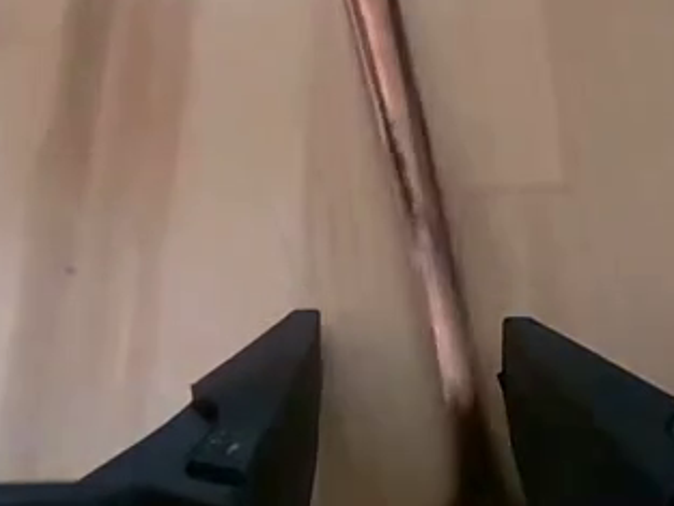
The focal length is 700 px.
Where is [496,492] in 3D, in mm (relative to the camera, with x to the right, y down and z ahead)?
(25, 38, 110)

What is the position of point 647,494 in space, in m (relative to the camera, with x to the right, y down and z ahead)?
(0.029, 0.023, 0.065)

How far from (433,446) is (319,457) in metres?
0.018

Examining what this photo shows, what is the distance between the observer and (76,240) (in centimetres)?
12.4

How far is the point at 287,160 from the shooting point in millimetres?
129

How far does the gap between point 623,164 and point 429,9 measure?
0.164 feet

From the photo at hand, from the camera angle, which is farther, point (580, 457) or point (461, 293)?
point (461, 293)

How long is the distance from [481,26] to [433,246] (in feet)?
0.162

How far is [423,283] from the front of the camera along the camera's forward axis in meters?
0.121

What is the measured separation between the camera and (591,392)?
0.078 m

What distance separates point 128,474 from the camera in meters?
0.061

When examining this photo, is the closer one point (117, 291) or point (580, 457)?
point (580, 457)

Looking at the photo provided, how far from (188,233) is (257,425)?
60mm

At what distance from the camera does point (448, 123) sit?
0.132m

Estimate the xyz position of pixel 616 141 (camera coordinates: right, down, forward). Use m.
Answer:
(0.054, -0.021, 0.131)

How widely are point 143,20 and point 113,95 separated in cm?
1.8

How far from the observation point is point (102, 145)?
5.12 inches

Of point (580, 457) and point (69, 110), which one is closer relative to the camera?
point (580, 457)

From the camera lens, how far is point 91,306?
12.0 cm

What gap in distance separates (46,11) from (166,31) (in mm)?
25

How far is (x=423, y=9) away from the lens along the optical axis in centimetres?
14.1
